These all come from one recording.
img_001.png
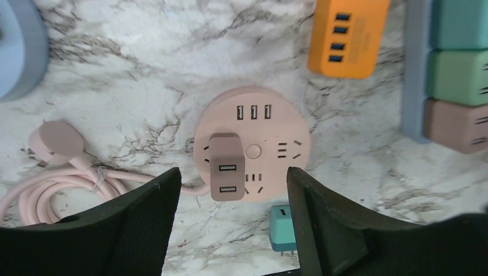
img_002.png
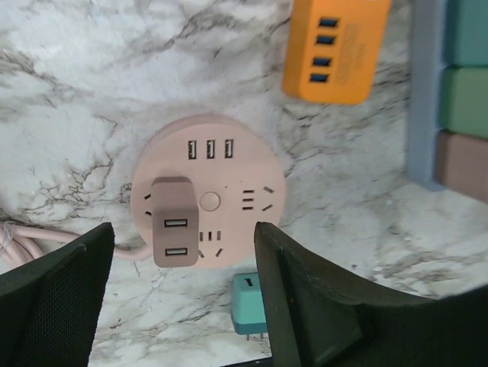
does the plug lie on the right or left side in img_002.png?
right

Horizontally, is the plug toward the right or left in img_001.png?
right

